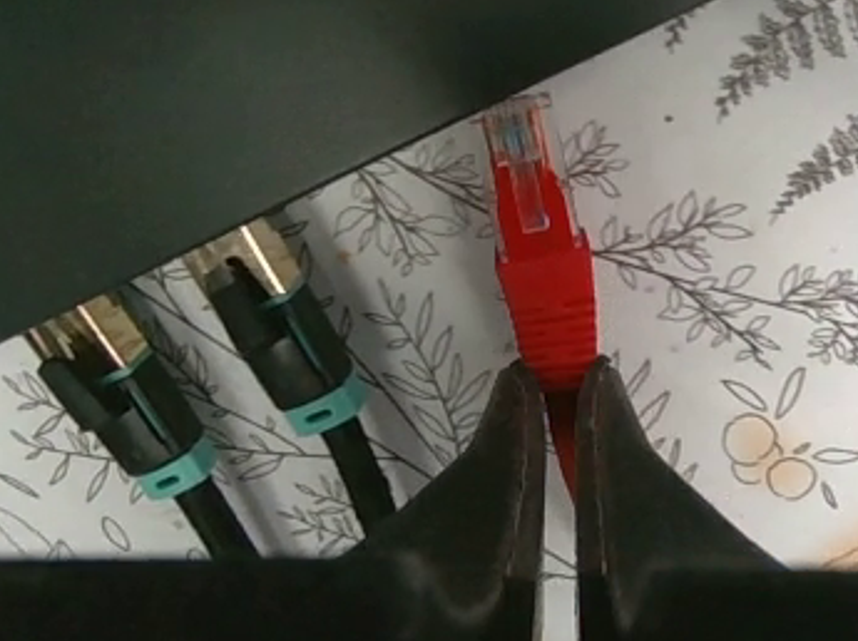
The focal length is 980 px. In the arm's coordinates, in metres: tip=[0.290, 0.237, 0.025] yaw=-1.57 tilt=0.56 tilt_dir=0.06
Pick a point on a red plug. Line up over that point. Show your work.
Red plug: at (543, 254)
Spot straight below the gripper: (570, 360)
Offset right in the image ≈ -0.002 m
Offset up in the image ≈ 0.024 m
Image right, in the arm's axes = (cos(yaw), sin(yaw)) = (cos(-1.57), sin(-1.57)) = (0.001, -1.000)
Image up, in the arm's axes = (-sin(yaw), cos(yaw)) = (1.000, 0.001)
Move = offset right * image right + offset up * image up = -0.002 * (0.001, -1.000) + 0.024 * (1.000, 0.001) = (0.024, 0.002) m
New position = tip + move = (0.290, 0.237) + (0.024, 0.002) = (0.314, 0.239) m
Length of the move = sqrt(0.024^2 + 0.002^2) = 0.024 m
Lined up to begin with (within 0.02 m)? 0.024 >= 0.02, so no
